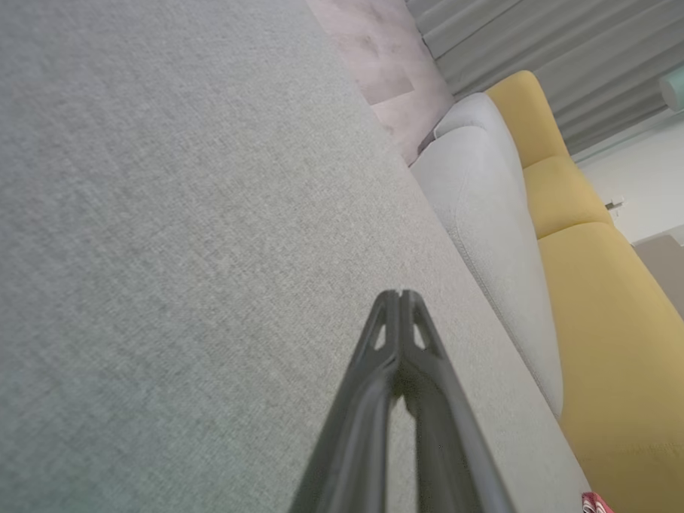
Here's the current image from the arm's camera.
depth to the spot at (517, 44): 2.921m
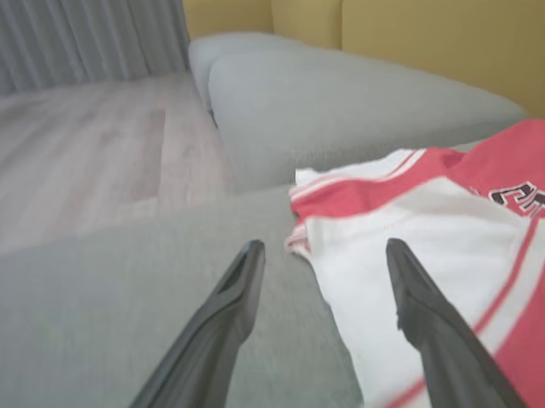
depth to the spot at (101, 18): 2.905m
